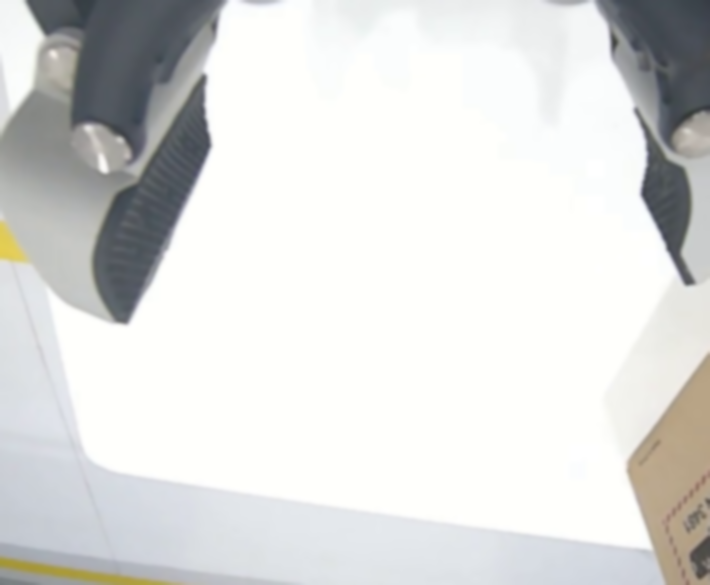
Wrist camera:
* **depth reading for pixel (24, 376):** 139.8 cm
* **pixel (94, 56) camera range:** 7.2 cm
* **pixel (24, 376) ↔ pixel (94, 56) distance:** 156.8 cm
